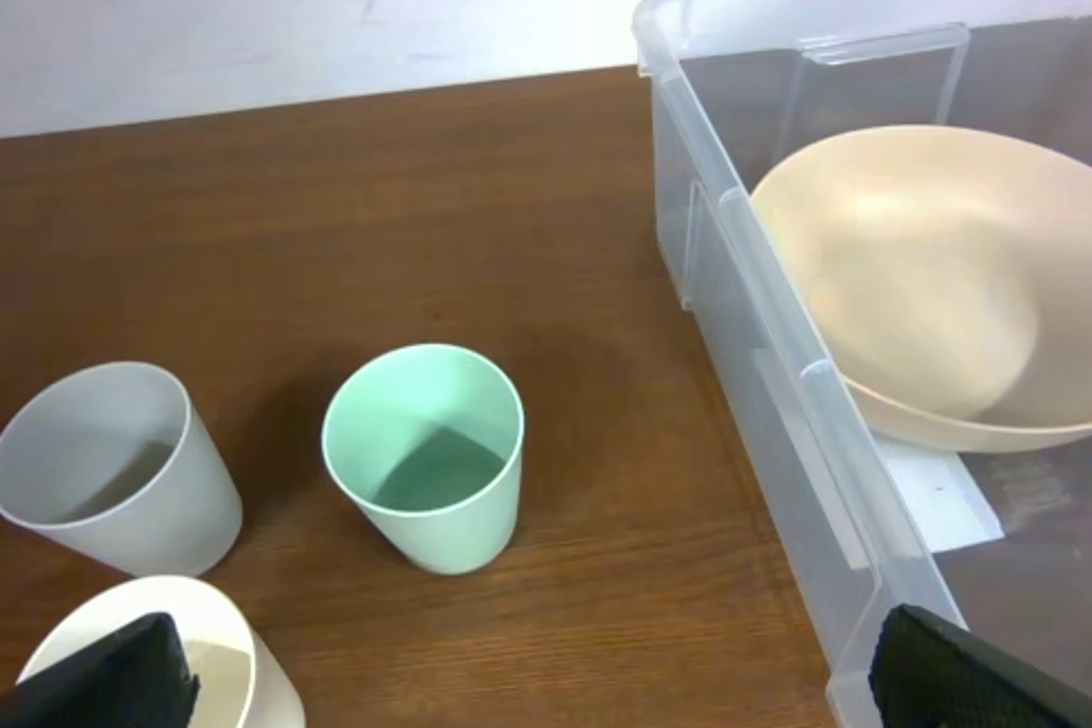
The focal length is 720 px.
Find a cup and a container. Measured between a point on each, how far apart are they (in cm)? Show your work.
Cup: at (105, 473), depth ≈ 32.7 cm
Container: at (1082, 562), depth ≈ 30.7 cm
Offset in the image plane ≈ 43.4 cm
Depth offset = 32.7 - 30.7 = 2.0 cm
Total distance = sqrt(offset in the image plane^2 + depth offset^2) = sqrt(43.4^2 + 2.0^2) = 43.4 cm
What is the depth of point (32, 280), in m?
0.460
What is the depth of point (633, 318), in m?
0.406
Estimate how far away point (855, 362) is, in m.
0.375
